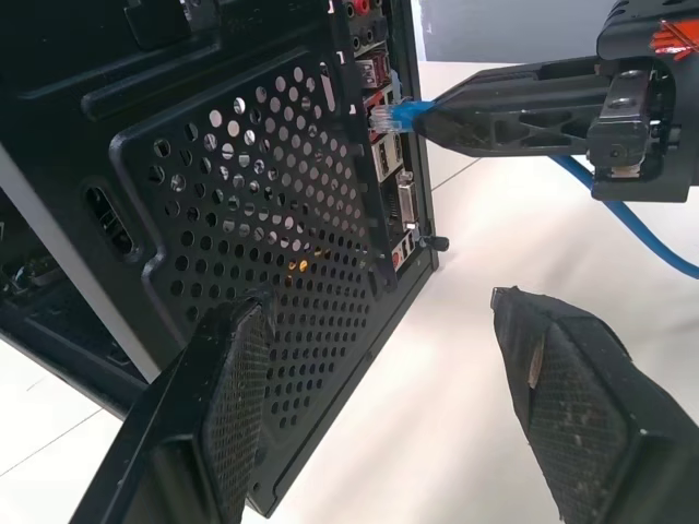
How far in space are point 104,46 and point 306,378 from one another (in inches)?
5.58

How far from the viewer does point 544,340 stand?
7.7 cm

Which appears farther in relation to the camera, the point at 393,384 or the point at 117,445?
the point at 393,384

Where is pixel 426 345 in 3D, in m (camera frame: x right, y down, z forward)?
(0.045, 0.048, 0.251)

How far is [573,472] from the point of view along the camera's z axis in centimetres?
6.8

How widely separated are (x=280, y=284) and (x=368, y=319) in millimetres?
78

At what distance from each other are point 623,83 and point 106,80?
0.455 ft

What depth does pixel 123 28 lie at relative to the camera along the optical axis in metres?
0.103

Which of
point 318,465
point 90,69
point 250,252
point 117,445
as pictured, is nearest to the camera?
point 117,445

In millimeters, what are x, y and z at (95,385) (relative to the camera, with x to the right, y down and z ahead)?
(-158, 76, 265)

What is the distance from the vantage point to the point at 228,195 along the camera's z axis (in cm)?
13.8

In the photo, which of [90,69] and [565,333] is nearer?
[565,333]

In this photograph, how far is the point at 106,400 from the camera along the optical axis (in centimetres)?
25.3

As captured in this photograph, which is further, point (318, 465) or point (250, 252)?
point (318, 465)

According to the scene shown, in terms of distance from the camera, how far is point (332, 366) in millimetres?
210

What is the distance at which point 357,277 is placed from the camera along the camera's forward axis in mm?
219

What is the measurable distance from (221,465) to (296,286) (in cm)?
11.5

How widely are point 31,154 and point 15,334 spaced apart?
31.4cm

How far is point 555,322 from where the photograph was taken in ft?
0.248

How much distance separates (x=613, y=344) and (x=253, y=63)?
0.127 meters

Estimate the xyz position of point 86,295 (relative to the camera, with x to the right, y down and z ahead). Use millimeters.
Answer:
(-70, 8, 114)

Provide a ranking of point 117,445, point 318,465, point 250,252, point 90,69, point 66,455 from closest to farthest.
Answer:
1. point 117,445
2. point 90,69
3. point 250,252
4. point 318,465
5. point 66,455

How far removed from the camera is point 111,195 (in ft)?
0.355
